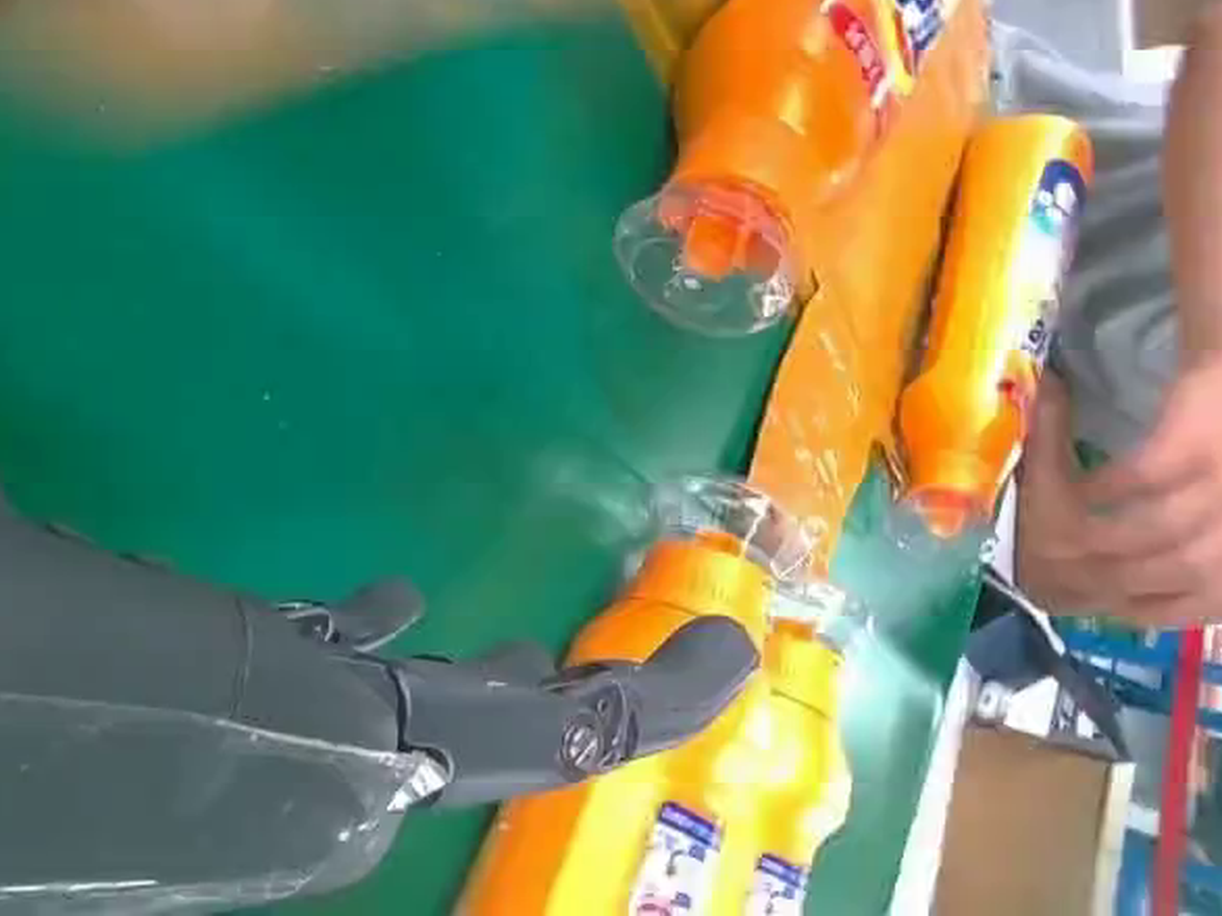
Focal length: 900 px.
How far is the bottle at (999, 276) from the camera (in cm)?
57.4
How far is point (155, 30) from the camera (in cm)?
19.5
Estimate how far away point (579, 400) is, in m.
0.33
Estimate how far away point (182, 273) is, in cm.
20.7
